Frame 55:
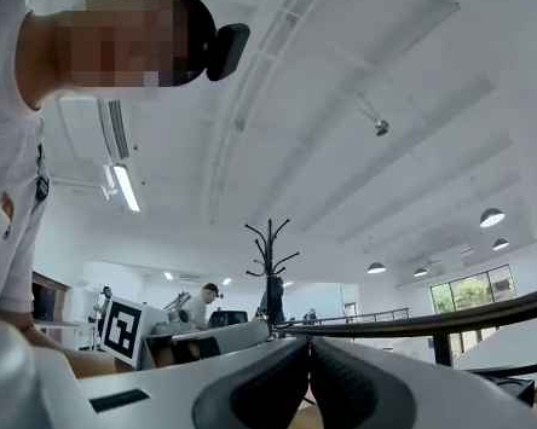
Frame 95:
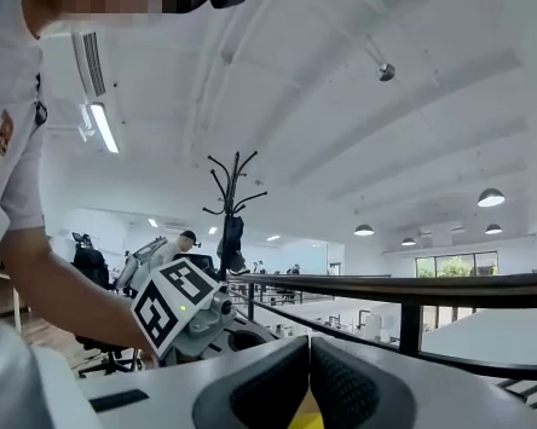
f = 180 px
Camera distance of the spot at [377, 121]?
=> Its depth is about 10.9 feet.
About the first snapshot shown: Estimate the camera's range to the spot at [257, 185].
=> The depth is 14.9 feet.
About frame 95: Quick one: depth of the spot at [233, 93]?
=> 10.6 feet from the camera.
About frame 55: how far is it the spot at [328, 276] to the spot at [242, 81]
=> Best guess: 19.8 feet.
